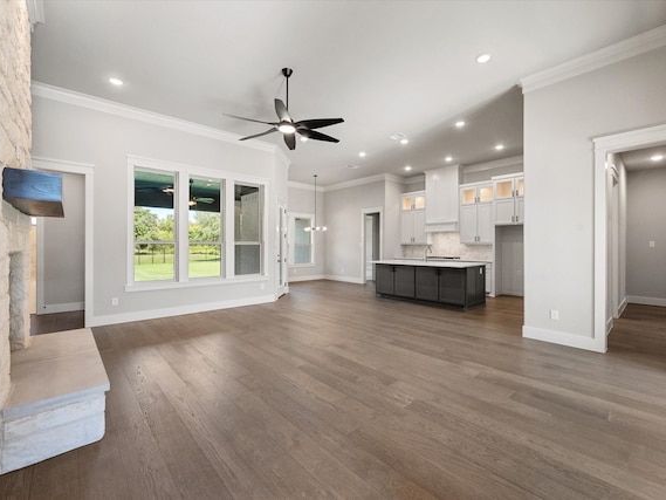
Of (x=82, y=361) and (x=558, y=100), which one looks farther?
(x=558, y=100)

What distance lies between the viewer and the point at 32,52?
3577mm

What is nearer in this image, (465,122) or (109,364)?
(109,364)

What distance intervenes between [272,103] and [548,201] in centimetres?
400

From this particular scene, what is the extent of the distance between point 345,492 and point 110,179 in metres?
5.22

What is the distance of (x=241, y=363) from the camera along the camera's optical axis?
3.17 metres

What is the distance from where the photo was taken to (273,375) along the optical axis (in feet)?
9.45

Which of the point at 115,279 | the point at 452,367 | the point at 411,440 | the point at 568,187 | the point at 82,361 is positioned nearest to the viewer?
the point at 411,440

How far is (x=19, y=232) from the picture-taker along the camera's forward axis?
230 centimetres

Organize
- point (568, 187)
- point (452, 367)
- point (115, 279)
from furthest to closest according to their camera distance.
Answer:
1. point (115, 279)
2. point (568, 187)
3. point (452, 367)

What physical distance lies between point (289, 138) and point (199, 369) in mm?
2987

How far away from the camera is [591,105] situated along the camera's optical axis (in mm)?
3379

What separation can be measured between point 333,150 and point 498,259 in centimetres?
474

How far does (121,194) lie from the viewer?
4876 millimetres

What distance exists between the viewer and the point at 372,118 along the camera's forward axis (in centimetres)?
519

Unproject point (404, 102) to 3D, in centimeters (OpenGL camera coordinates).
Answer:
(108, 220, -459)

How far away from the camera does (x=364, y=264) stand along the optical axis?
9742 millimetres

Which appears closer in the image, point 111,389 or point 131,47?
point 111,389

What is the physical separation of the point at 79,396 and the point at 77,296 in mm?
5391

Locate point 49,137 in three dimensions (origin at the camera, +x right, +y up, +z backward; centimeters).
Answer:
(-382, 152, -439)

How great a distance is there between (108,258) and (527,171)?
237 inches

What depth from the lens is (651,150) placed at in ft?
15.8

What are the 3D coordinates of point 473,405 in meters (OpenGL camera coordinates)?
(1.04, -1.15, -2.24)
